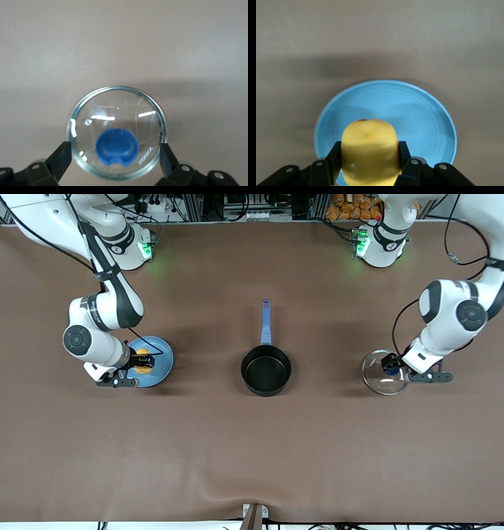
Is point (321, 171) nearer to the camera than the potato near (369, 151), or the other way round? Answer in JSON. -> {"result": "point (321, 171)"}
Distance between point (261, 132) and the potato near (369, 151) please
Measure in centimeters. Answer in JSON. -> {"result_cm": 20.4}
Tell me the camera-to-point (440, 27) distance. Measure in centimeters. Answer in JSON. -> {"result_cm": 17.8}
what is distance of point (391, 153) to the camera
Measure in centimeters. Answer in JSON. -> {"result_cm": 13.4}
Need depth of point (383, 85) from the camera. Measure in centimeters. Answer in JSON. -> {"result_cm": 18.9}
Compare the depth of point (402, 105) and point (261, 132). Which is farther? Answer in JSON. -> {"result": "point (261, 132)"}
